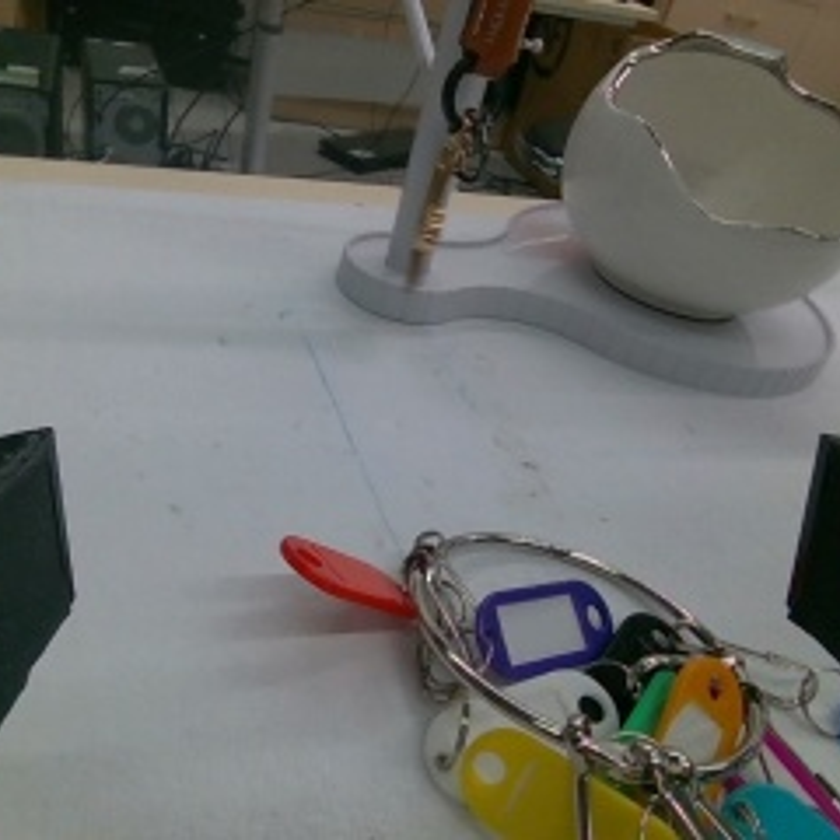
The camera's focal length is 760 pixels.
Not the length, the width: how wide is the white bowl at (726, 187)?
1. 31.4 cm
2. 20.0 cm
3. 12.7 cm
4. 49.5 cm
3
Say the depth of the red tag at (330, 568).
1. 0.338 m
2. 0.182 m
2
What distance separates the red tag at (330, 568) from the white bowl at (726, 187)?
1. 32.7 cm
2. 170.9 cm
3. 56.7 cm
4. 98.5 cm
1
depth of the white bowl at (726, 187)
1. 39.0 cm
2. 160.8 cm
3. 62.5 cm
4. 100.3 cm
1
